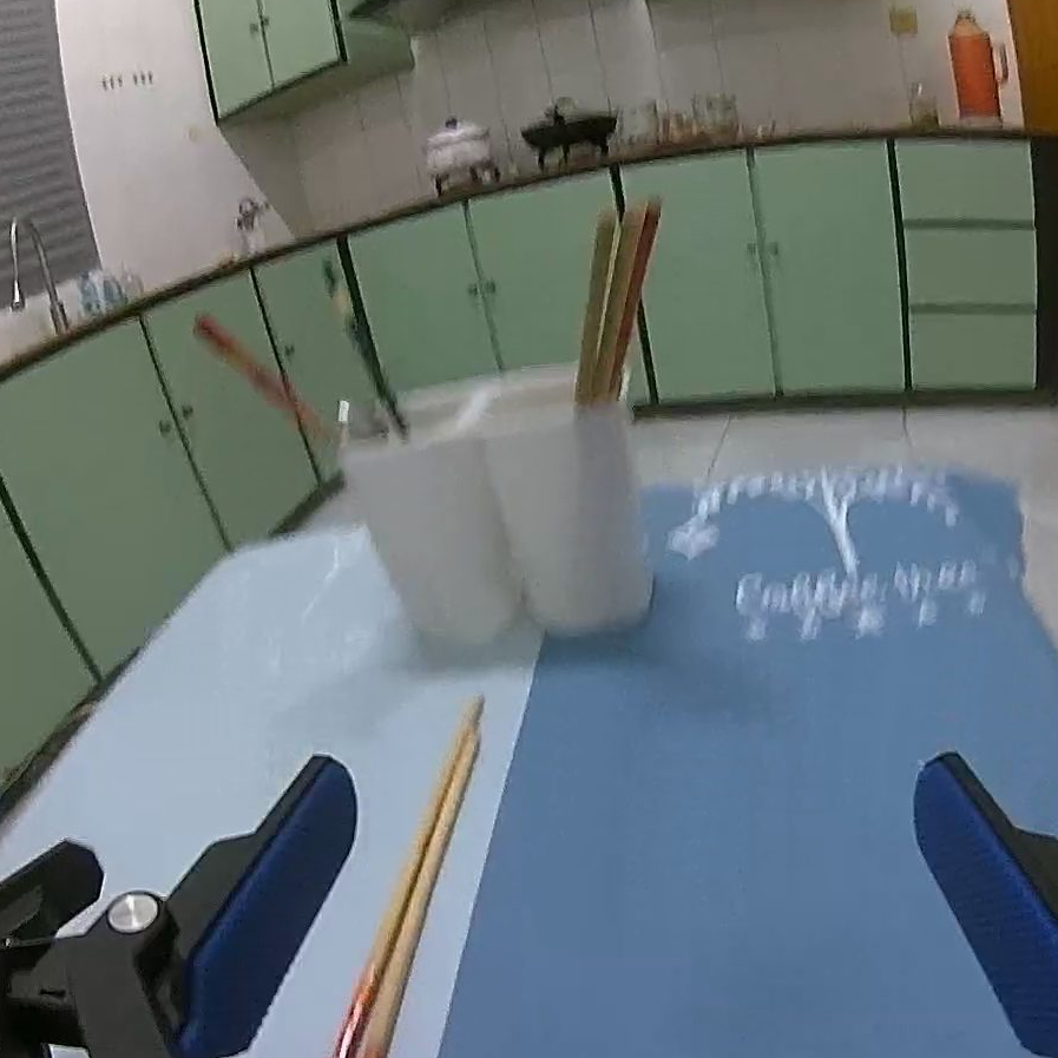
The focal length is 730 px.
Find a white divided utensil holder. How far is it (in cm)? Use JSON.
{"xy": [421, 492], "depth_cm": 33.9}
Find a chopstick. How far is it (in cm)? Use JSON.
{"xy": [355, 1024], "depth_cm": 19.4}
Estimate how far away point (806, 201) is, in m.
1.647
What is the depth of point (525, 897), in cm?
24.2
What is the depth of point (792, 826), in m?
0.251
